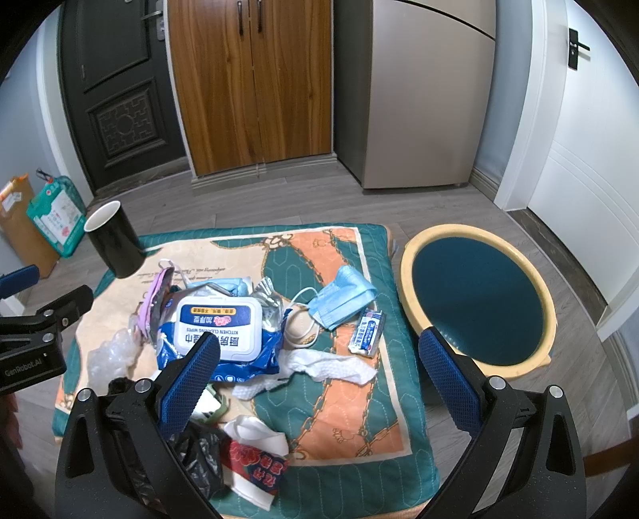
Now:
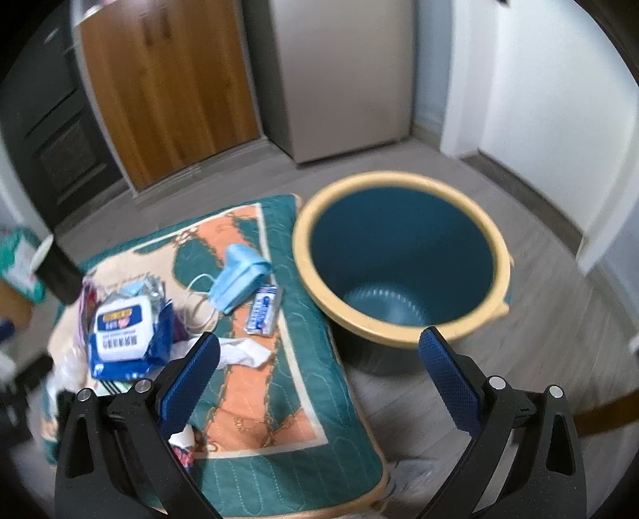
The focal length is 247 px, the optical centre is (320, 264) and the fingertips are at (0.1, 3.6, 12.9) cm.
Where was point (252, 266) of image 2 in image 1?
[366, 292]
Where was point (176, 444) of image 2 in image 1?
[268, 452]
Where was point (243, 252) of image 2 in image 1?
[356, 276]
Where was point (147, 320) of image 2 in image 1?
[256, 324]
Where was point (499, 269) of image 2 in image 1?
[548, 327]
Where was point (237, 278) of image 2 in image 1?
[350, 300]
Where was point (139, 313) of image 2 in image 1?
[247, 316]
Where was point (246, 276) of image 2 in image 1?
[360, 300]
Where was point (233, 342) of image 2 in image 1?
[340, 359]
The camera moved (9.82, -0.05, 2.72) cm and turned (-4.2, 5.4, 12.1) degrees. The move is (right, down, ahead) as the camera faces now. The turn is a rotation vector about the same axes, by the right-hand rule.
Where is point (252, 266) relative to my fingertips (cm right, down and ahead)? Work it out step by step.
Match in image 1: (366, 292)
Lens distortion: small
With the camera's turn undone = (366, 292) rotated by (4.2, -5.4, -12.1) degrees = (345, 266)
Shift in x = 345 - 252 = 93 px
Pixels from centre = 345 - 320 = 25 px
Depth = (focal length * move right - pixels from centre * move ahead) / shift = (247 * 9.82 - 25 * 2.72) / 93 = (2425.54 - 68) / 93 = 2357.54 / 93 = 25.3 cm
Right of the camera ≈ -7.2 cm
Down from the camera ≈ 0.3 cm
From the fingertips = (right, down, depth) - fingertips = (-7.2, 0.3, 25.3) - (0.1, 3.6, 12.9) = (-7.3, -3.3, 12.4) cm
If I closed now, would that point be between the fingertips? no
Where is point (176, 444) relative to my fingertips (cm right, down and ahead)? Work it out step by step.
Match in image 1: (268, 452)
Lens distortion: too large to triangulate
Depth ≈ 13.7 cm
Right of the camera ≈ -12.0 cm
Down from the camera ≈ 15.1 cm
From the fingertips = (right, down, depth) - fingertips = (-12.0, 15.1, 13.7) - (0.1, 3.6, 12.9) = (-12.1, 11.5, 0.8) cm
If I closed now, would that point be between the fingertips? no
